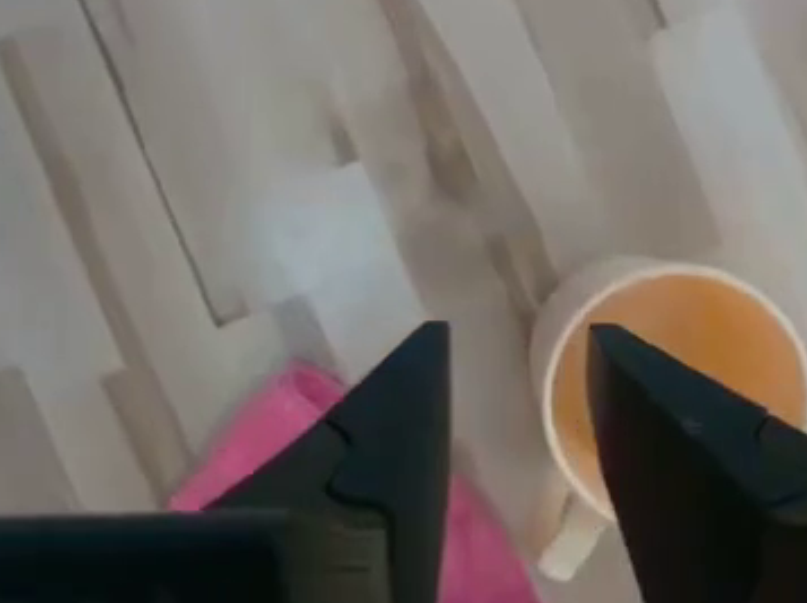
In the gripper's camera frame: up or down to point at the pink cloth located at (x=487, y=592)?
(a) down (b) up
(a) down
Could you tell me how far to the left or right the white mug is from the fingers?
(a) 7.7 cm left (b) 7.7 cm right
(b) 7.7 cm right
Looking down the gripper's axis, how far ahead of the tips is the white mug?
(a) 17.0 cm (b) 11.5 cm
(b) 11.5 cm
Along the line the hand is pointing, how far ahead of the fingertips does the pink cloth lie?
(a) 13.9 cm (b) 28.4 cm (c) 19.8 cm
(a) 13.9 cm
